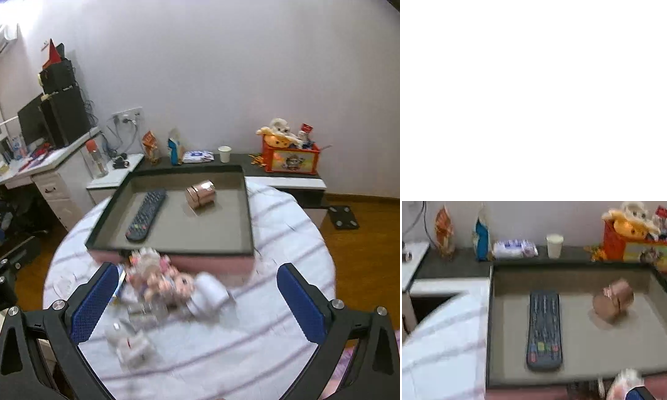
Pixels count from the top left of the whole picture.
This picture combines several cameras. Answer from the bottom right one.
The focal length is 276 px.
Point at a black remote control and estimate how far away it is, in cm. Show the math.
Position in the image: (545, 331)
Endpoints: (528, 331), (561, 331)
Size in the image = 561 − 528 = 33 px
True size ≈ 4.5 cm
Distance from the camera = focal length × true size / size in the image = 276 × 4.5 / 33 = 37.6 cm
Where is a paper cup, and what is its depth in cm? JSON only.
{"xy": [554, 245], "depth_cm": 115.8}
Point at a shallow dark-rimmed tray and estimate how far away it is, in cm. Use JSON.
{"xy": [490, 328], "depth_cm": 33.2}
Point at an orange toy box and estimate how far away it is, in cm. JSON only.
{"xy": [642, 243], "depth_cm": 101.6}
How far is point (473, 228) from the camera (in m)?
1.246
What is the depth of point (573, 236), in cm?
126.9
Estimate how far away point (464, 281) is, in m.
1.061
